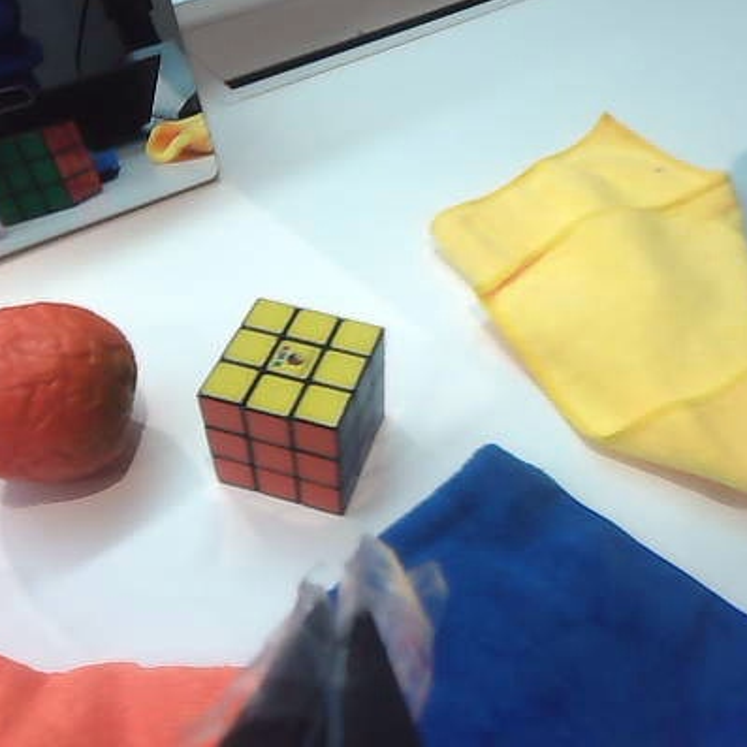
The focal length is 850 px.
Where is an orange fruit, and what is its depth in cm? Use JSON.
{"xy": [38, 375], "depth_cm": 31.1}
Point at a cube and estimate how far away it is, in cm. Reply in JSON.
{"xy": [288, 397], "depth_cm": 32.0}
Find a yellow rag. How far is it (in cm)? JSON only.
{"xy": [606, 262], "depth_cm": 42.6}
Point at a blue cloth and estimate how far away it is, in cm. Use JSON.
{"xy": [578, 638], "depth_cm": 28.8}
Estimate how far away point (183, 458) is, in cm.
36.7
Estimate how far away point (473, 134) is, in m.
0.555
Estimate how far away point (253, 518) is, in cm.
34.7
